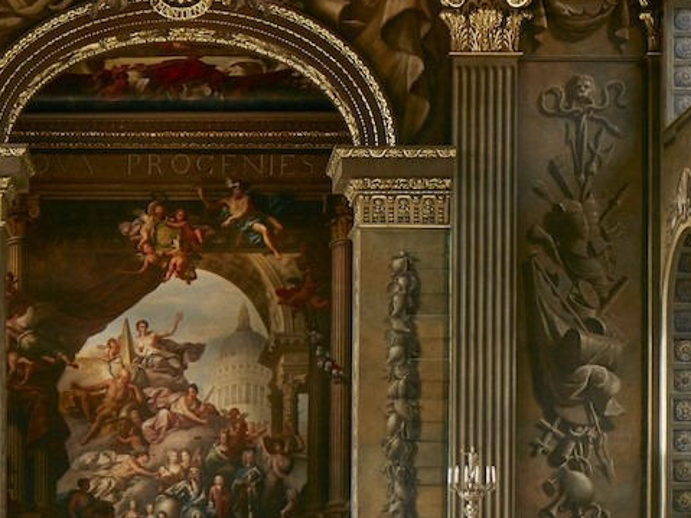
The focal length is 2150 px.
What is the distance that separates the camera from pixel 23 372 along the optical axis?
40.3m

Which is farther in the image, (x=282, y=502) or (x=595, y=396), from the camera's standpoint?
(x=282, y=502)

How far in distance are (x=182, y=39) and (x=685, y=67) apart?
6842mm

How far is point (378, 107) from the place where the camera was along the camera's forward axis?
29490 mm

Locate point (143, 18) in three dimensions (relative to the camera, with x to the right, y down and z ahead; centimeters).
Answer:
(-277, -331, 2952)

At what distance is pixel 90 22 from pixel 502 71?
18.6 ft

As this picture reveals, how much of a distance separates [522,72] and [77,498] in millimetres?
14653

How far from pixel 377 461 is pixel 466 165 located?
4174 mm

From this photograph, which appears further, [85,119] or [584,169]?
[85,119]

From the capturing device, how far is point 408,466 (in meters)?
29.0

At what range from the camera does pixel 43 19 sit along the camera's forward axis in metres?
29.3

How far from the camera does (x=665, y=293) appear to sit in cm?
2863

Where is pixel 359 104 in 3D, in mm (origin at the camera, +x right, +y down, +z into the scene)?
(192, -2111, 29597)

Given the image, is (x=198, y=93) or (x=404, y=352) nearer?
(x=404, y=352)

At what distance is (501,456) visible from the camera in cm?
2893

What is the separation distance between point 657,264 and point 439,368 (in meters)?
3.23

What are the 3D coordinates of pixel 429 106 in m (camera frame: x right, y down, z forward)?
(1.13, -2.08, 29.57)

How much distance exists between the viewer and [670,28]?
96.3ft

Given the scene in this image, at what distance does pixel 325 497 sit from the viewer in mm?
40294

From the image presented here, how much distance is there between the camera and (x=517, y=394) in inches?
1146

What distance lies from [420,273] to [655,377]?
11.2ft
